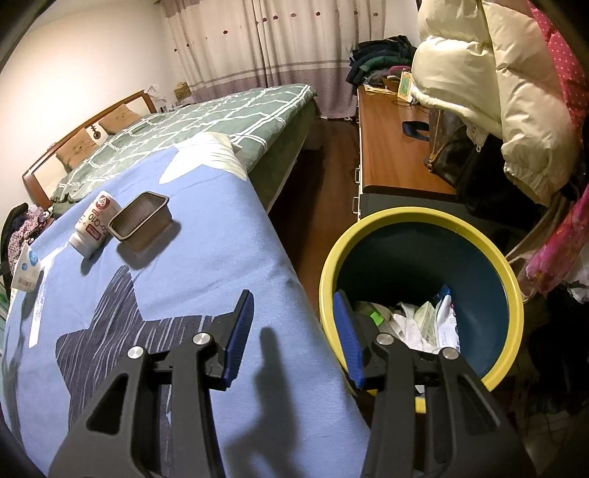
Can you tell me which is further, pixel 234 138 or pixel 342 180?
pixel 342 180

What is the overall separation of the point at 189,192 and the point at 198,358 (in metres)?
0.23

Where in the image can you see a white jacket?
(489, 92)

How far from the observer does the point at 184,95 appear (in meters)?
2.59

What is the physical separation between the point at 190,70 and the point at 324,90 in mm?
1939

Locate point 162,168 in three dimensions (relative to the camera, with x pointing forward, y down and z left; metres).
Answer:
(0.305, -0.115, 0.208)

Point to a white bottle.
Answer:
[94, 223]

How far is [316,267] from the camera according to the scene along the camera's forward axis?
3.852 ft

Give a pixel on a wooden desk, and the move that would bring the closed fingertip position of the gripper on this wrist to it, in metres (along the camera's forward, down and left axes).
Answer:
(394, 147), offset (0.511, -0.341, -0.333)

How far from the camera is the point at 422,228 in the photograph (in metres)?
0.26

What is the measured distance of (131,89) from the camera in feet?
5.96

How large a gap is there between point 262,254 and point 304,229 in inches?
46.99

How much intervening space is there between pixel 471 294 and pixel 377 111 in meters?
1.03

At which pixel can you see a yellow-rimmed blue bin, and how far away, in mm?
(423, 258), 272 mm

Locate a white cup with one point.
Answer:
[26, 269]

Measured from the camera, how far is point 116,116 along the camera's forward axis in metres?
1.65

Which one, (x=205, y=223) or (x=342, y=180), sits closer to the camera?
(x=205, y=223)

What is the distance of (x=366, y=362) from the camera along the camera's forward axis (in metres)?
0.07

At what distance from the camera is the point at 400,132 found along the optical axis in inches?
28.52

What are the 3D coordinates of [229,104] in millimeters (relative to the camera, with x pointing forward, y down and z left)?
(1489, -1059, 493)

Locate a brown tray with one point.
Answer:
(141,216)

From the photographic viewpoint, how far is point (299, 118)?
54.00 inches
